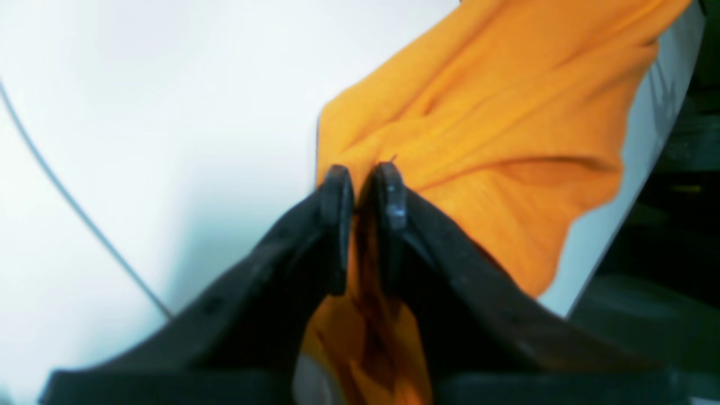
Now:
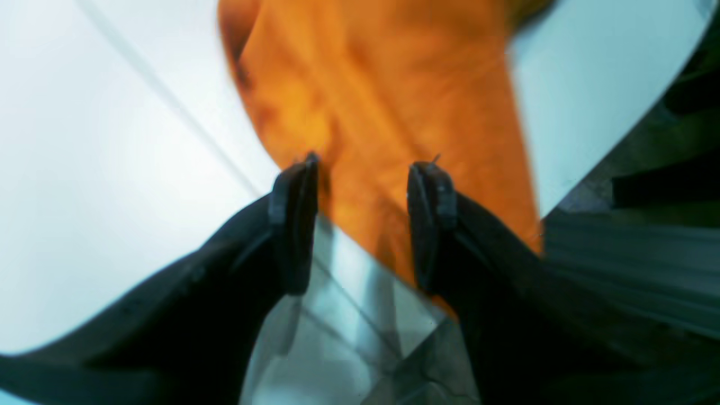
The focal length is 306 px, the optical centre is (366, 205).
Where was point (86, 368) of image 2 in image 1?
on the gripper
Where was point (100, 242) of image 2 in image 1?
out of view
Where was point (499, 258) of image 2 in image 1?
on the gripper
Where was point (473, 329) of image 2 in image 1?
on the gripper
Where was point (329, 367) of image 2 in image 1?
out of view
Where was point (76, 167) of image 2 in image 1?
out of view
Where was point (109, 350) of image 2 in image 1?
on the gripper
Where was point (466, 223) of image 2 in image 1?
on the gripper
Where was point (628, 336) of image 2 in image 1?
on the gripper
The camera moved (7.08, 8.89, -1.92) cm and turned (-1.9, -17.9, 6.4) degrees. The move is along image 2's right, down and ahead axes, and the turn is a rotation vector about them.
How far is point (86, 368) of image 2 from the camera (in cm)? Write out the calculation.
In image 1: it moves with the camera, so can't triangulate
Depth ≈ 4.3 cm
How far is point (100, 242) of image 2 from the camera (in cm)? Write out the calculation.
In image 1: out of view, so can't triangulate
Depth ≈ 12.7 cm
